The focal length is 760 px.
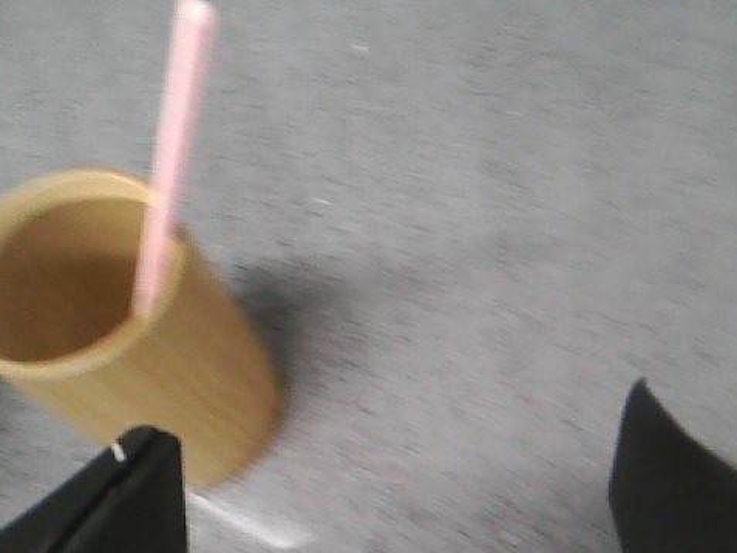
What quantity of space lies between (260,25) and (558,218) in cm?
24.6

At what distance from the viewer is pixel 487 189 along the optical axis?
40.7 centimetres

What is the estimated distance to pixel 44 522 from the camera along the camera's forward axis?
85 mm

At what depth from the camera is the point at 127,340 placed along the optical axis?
240mm

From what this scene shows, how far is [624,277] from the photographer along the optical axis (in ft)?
1.20

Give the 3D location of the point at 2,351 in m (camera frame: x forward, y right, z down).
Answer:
(0.260, -0.123, 0.025)

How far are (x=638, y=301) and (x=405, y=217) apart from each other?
126 mm

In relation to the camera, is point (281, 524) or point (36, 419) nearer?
point (281, 524)

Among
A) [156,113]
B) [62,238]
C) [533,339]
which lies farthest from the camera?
[156,113]

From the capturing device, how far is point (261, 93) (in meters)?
0.47

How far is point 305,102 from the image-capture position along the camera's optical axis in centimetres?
46.2

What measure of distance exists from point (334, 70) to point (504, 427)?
0.25 metres

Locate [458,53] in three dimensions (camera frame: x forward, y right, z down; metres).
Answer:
(0.463, 0.055, -0.136)

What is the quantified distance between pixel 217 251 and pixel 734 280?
0.26 m

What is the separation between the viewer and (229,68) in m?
0.49

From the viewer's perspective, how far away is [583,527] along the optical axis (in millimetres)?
312

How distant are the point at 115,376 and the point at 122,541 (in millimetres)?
161

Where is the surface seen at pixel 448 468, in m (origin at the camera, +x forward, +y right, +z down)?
(0.334, 0.035, 0.084)

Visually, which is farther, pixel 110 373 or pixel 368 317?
pixel 368 317

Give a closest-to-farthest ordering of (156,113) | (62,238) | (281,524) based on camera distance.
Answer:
(62,238)
(281,524)
(156,113)

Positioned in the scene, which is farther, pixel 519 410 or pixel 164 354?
pixel 519 410

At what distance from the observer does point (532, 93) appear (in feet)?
1.43

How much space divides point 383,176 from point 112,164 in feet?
0.55
